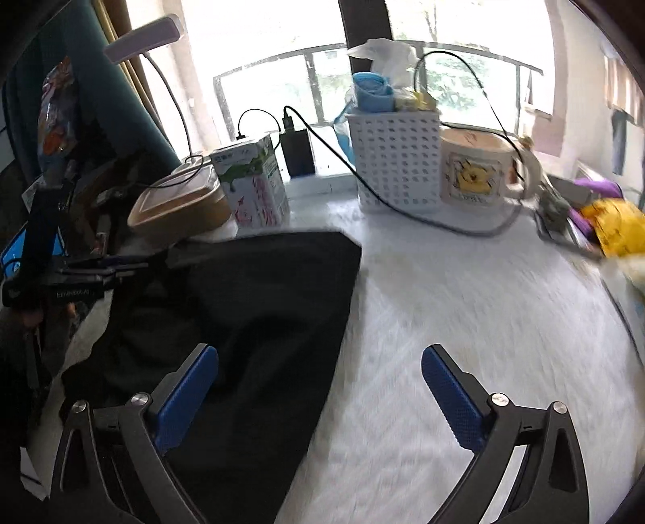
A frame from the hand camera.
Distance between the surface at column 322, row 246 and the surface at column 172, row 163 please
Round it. It's about 36 centimeters.
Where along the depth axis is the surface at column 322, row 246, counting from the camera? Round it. I'd estimate 19 centimeters.
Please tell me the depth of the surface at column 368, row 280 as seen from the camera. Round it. Roughly 21 centimeters.
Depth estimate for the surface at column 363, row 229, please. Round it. The camera is 25 centimeters from the surface at column 363, row 229.
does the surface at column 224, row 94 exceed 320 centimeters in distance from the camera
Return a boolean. false
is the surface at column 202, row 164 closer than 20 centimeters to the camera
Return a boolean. false
